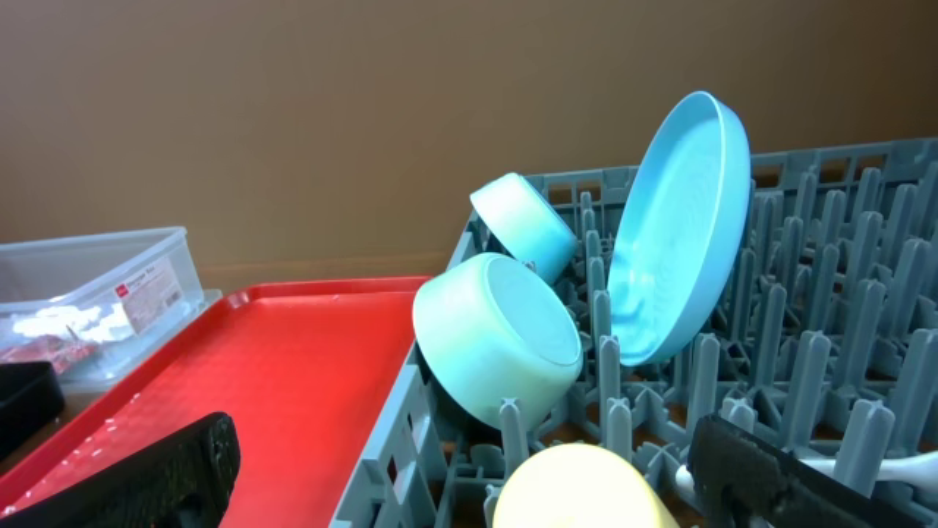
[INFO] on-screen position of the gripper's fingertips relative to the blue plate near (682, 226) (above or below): Below.
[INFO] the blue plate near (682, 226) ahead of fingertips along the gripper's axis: 25 centimetres.
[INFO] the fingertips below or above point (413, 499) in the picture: Above.
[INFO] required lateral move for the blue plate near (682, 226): Right.
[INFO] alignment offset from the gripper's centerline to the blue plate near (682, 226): 15 centimetres to the right and 5 centimetres down.
